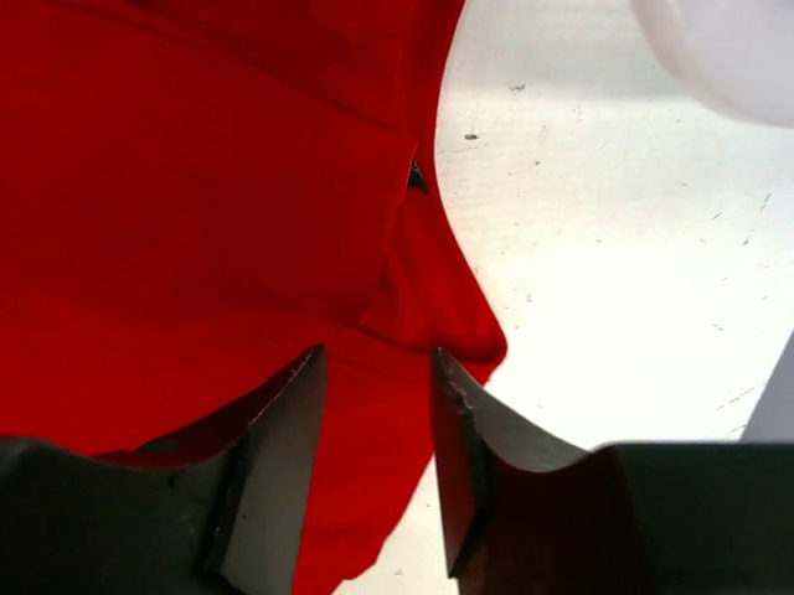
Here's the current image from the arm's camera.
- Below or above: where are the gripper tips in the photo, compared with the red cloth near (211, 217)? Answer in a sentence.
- In the photo, the gripper tips are below the red cloth near (211, 217).
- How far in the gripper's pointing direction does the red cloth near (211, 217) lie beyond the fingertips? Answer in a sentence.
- Looking down the gripper's axis, the fingertips are behind the red cloth by 39 millimeters.
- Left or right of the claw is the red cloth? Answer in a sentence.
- With the gripper as reference, the red cloth sits to the left.
